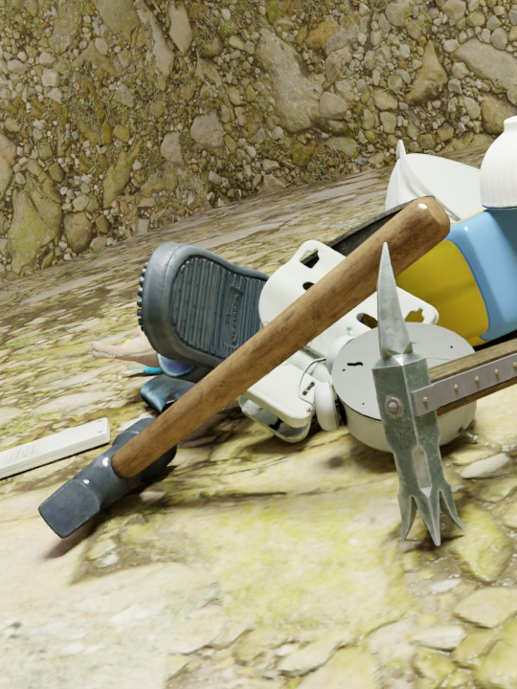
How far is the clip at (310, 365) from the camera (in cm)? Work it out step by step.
Edges: (417, 296), (282, 440)
Real size ≈ 14.9 cm
Size in pixels = √((417 − 282)² + (440 − 296)²) = 197 px
Focal length ≈ 880 px
Depth = focal length × real size / size in pixels = 880 × 14.9 / 197 = 66.6 cm
